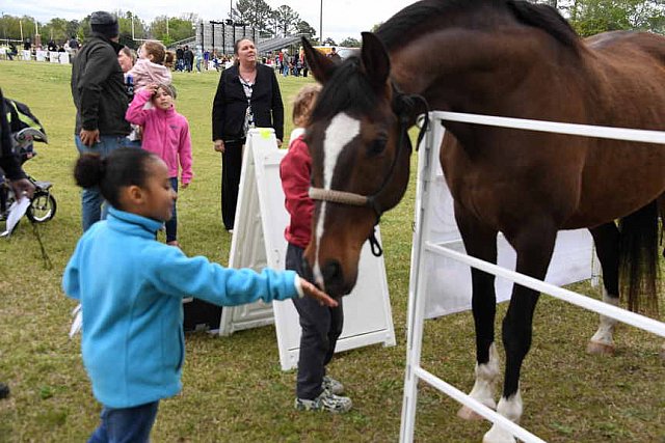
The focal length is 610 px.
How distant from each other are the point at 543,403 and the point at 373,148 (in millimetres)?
2246

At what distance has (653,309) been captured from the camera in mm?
4293

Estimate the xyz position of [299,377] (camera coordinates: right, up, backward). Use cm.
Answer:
(-18, -83, -325)

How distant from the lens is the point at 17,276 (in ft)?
16.6

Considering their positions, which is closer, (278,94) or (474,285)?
(474,285)

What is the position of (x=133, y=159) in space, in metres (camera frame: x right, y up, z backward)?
(-0.65, 0.20, -1.97)

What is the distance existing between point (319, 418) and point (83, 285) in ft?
5.35

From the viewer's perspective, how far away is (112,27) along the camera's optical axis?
4.95 metres

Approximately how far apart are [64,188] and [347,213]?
24.5 ft

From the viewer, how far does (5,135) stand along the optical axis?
129 inches

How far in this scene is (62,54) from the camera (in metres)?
46.0

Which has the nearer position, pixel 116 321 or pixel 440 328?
pixel 116 321

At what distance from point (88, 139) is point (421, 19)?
10.9ft

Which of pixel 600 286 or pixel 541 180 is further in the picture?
pixel 600 286

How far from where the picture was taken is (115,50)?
5.11m

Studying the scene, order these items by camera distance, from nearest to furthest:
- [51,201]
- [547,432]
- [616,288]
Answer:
1. [547,432]
2. [616,288]
3. [51,201]

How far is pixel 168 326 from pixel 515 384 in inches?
69.2

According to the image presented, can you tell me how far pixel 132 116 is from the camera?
5043mm

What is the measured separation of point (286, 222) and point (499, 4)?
180 centimetres

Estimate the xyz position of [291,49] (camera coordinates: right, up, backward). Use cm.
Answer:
(-464, 1952, -6875)

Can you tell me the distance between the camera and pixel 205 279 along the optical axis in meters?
1.90

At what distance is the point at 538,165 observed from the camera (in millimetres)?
2609

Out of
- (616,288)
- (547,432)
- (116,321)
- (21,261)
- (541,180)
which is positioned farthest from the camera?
(21,261)
